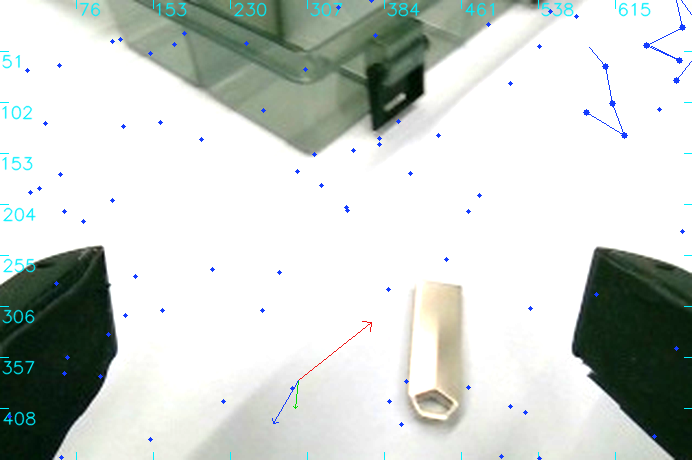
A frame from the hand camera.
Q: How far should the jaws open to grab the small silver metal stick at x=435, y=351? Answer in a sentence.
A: From the image, the width of the small silver metal stick at x=435, y=351 is estimated at 1.3 centimeters.
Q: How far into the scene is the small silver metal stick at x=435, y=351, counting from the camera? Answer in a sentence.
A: Looking through the camera, the small silver metal stick at x=435, y=351 is about 12.0 centimeters away.
